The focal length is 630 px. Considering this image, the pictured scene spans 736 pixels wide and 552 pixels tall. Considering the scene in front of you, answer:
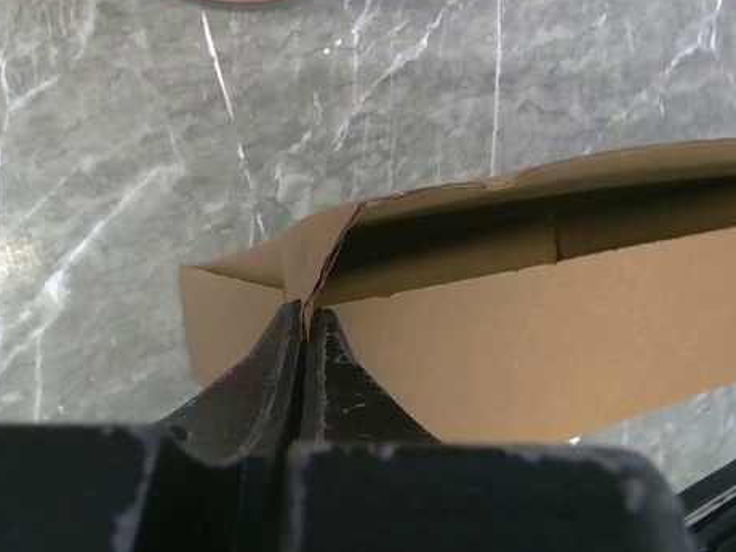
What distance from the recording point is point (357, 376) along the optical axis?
9.9 cm

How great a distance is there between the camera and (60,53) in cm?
31.2

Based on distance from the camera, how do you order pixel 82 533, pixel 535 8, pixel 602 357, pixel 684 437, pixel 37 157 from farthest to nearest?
pixel 684 437
pixel 535 8
pixel 37 157
pixel 602 357
pixel 82 533

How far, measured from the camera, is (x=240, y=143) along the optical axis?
0.351 m

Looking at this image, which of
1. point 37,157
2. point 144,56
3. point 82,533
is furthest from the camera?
point 144,56

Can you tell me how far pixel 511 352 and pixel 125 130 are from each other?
9.47 inches

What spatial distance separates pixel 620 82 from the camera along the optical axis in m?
0.477

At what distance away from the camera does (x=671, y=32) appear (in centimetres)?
50.4

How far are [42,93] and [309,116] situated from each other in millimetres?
146

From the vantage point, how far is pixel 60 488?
32 millimetres

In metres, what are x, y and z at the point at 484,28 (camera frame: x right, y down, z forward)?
(0.080, -0.171, 0.426)

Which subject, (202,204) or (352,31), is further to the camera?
(352,31)

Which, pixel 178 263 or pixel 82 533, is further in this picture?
pixel 178 263

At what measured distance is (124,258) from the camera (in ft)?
1.057

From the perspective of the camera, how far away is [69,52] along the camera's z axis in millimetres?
314

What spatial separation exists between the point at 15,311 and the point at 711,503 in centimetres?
50.0

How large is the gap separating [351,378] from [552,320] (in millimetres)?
114

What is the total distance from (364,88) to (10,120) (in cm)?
20.0

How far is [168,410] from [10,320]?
0.091m

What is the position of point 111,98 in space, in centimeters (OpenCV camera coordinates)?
(-13.7, -9.4, 32.2)

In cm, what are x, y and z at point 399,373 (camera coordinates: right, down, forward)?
(0.8, 2.6, 17.1)

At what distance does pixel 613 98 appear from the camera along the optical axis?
0.473 metres

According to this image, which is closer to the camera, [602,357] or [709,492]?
[602,357]
